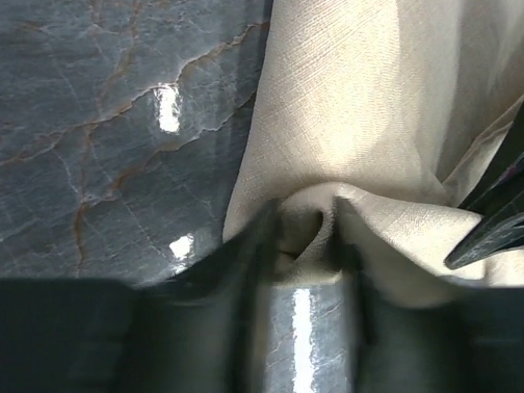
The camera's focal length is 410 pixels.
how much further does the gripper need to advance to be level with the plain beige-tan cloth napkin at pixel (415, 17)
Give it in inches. approximately 3.2in
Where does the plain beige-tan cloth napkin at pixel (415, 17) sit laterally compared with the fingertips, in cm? right by 4.8cm
